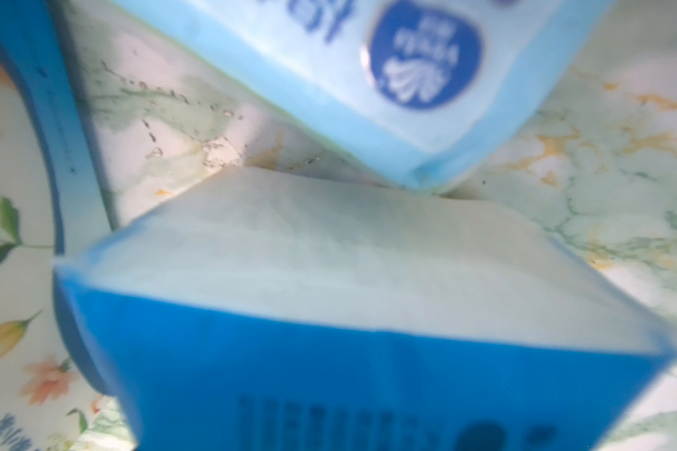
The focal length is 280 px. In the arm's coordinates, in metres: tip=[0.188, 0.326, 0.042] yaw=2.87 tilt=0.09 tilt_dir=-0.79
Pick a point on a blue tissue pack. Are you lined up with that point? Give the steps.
Blue tissue pack: at (346, 73)
Where the gripper would land: (337, 334)
Gap right in the picture ~ 0.003 m
Gap up in the picture ~ 0.089 m
Picture right, in the arm's axes = (cos(yaw), sin(yaw)) = (cos(2.87), sin(2.87)) = (-0.963, 0.268)
Picture up, in the arm's axes = (-sin(yaw), cos(yaw)) = (-0.268, -0.963)
Move = gap right * picture right + gap up * picture up = 0.003 * (-0.963, 0.268) + 0.089 * (-0.268, -0.963) = (-0.027, -0.085) m
Goal = tip + move = (0.188, 0.326) + (-0.027, -0.085) = (0.161, 0.241) m
Length of the move = sqrt((-0.027)**2 + (-0.085)**2) = 0.089 m
Lined up (within 0.02 m)? 0.089 >= 0.02, so no
